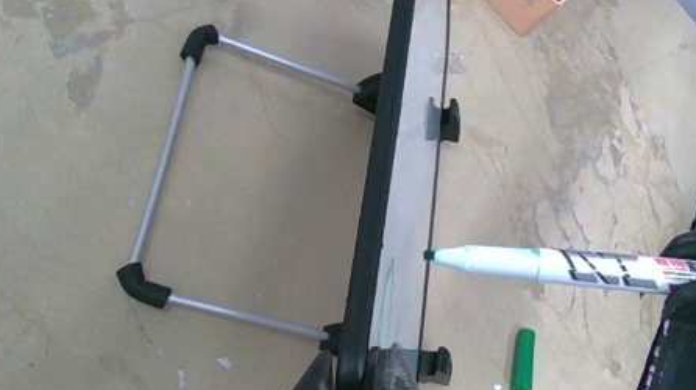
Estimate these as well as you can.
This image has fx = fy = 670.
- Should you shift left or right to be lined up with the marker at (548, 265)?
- Right
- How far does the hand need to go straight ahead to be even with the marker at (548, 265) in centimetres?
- ~4 centimeters
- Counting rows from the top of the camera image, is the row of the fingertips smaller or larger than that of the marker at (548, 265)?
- Larger
